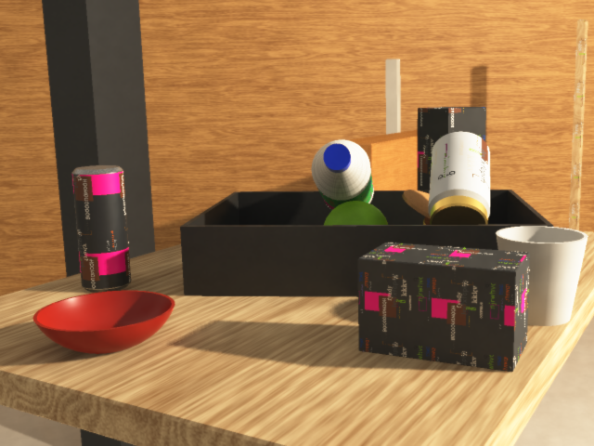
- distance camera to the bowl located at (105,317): 0.66 m
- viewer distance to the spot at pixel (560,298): 0.62 m
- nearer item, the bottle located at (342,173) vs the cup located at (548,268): the cup
